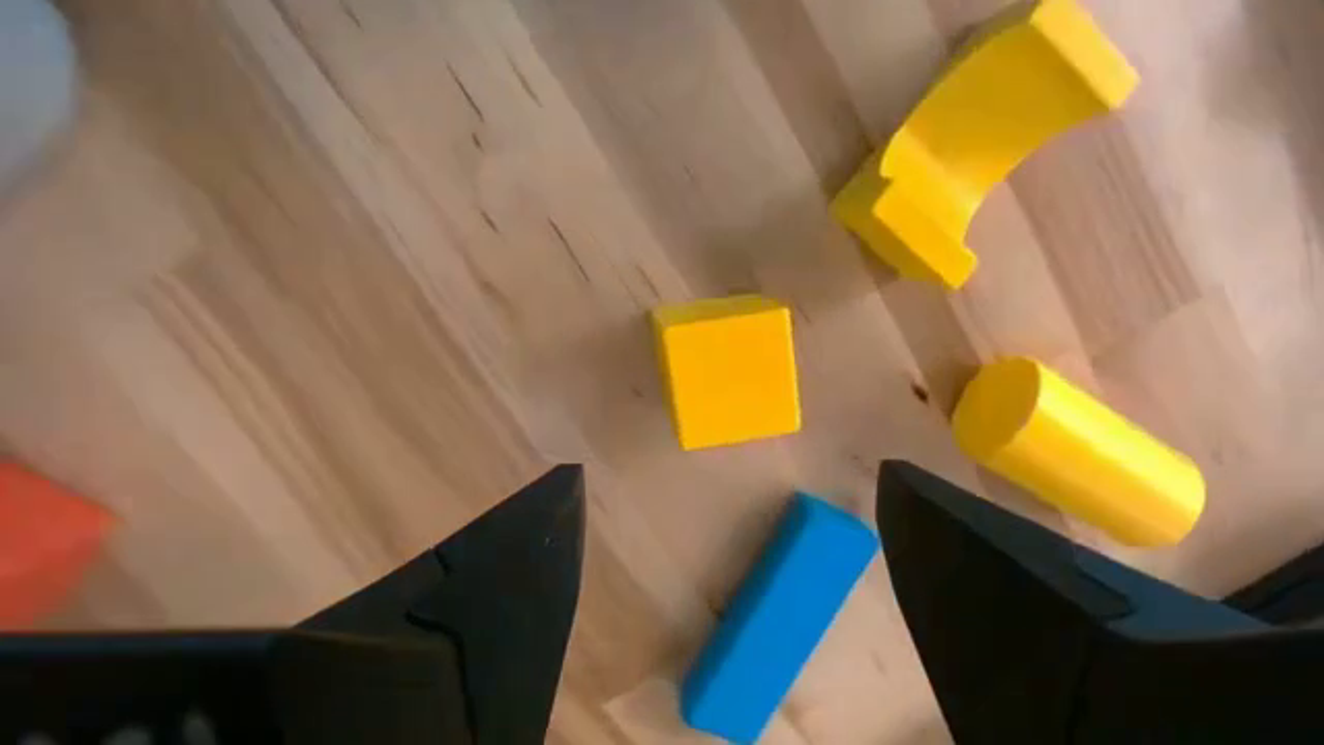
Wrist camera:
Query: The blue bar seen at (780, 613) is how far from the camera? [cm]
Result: 19.1 cm
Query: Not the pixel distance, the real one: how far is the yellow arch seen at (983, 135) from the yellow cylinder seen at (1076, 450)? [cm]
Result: 8.2 cm
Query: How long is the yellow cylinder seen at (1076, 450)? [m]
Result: 0.069 m
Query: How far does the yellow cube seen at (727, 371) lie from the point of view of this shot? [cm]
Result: 15.2 cm
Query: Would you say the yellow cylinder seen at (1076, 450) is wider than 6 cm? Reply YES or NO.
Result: NO
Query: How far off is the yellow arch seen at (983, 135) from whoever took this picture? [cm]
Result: 16.4 cm
